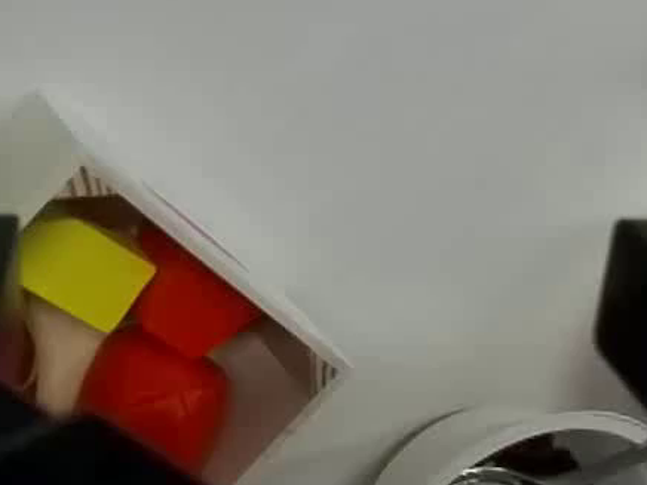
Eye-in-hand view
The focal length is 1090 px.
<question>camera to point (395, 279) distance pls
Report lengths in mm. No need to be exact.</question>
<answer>441</answer>
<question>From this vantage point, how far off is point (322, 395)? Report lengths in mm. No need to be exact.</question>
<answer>371</answer>
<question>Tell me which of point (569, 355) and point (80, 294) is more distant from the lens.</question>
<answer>point (569, 355)</answer>
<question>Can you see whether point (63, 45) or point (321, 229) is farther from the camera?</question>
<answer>point (321, 229)</answer>
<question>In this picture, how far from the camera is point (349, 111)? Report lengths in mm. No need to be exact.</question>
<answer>401</answer>
